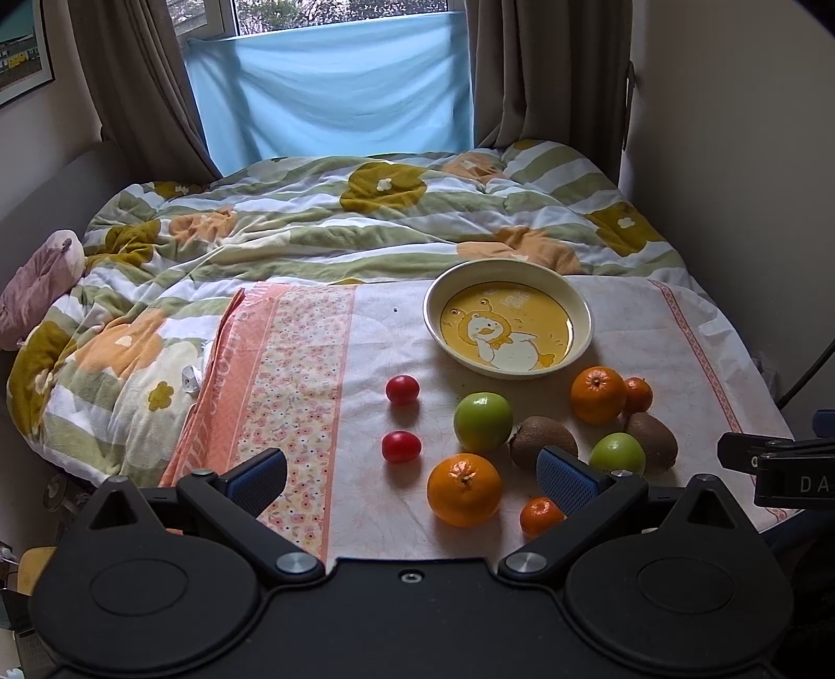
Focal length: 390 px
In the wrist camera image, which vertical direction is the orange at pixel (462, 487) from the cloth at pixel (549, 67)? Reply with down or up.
down
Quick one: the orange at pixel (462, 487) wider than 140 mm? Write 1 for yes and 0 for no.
0
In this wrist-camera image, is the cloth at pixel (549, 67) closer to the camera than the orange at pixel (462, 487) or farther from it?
farther
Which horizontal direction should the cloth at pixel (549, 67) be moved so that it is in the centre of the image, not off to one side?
left
